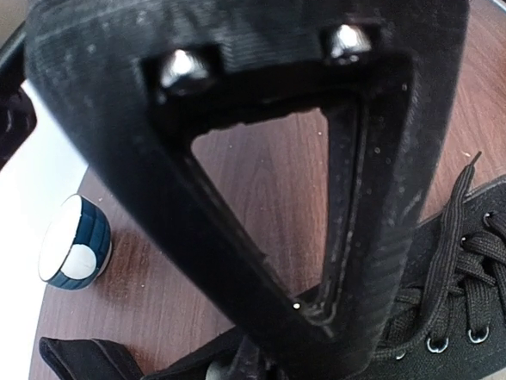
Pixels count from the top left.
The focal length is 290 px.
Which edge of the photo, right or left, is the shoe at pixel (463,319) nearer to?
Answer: right
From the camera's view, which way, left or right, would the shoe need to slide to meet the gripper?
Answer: left
